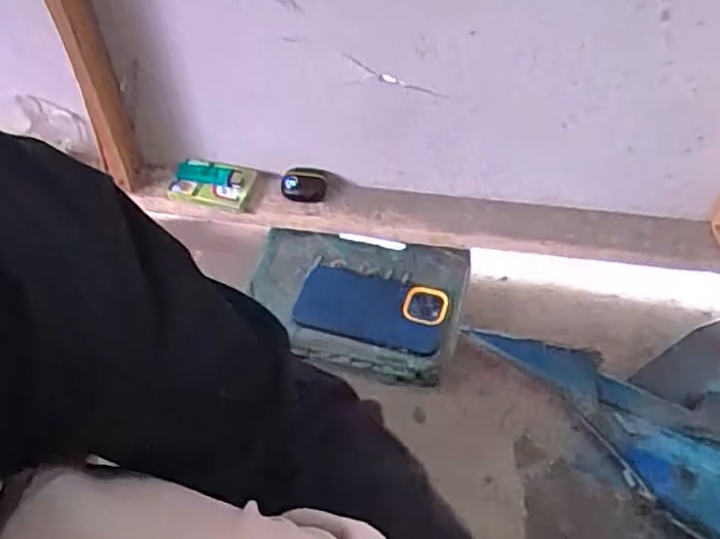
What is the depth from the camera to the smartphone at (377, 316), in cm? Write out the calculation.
Opposite edges: (300, 291), (444, 328)
Real span across the line of sight ≈ 16.6 cm
Span in the image = √((444 - 300)² + (328 - 291)²) = 149 px
Focal length ≈ 730 px
Distance = focal length × real span / span in the image = 730 × 16.6 / 149 = 81.3 cm
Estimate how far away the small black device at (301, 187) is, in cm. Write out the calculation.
Opposite edges: (280, 184), (328, 184)
Real span across the line of sight ≈ 5.6 cm
Span in the image = 328 - 280 = 48 px
Distance = focal length × real span / span in the image = 730 × 5.6 / 48 = 85.2 cm
